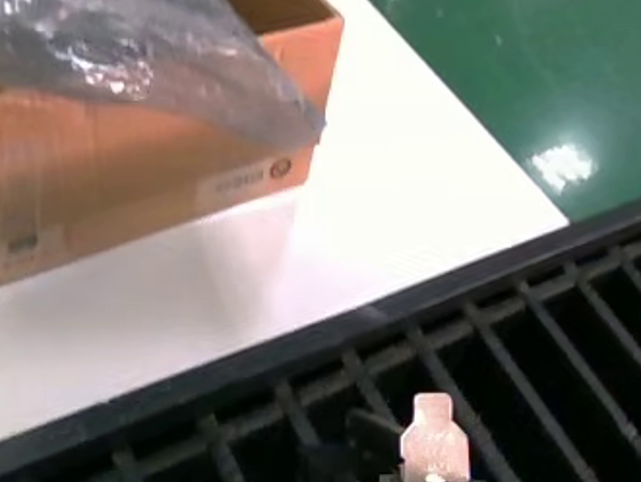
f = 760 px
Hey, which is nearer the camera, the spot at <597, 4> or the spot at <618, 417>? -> the spot at <618, 417>
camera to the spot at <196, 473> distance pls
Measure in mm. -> 360 millimeters
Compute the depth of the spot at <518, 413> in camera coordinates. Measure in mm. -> 397 millimeters
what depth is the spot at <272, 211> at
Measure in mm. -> 605 millimeters
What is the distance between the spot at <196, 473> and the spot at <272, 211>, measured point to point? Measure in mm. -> 278 millimeters
